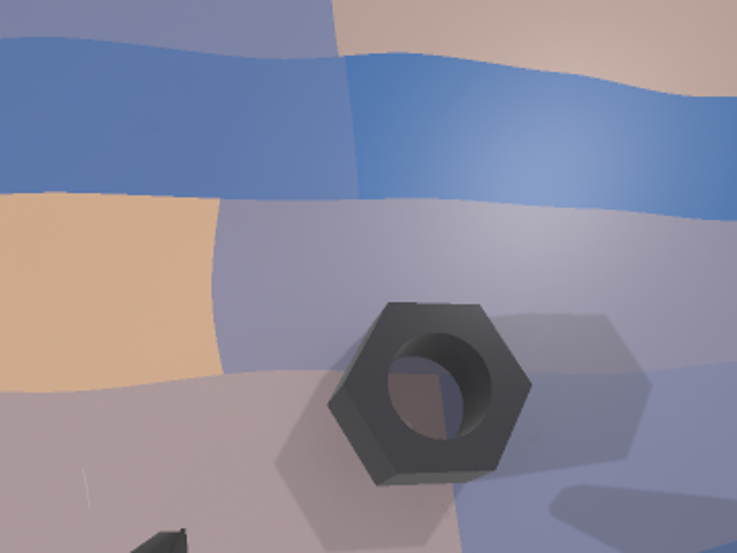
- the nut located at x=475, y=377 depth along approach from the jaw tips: 5.2 cm.
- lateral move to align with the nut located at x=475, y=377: Left 0.4 cm.
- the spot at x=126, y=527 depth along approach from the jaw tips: 2.9 cm.
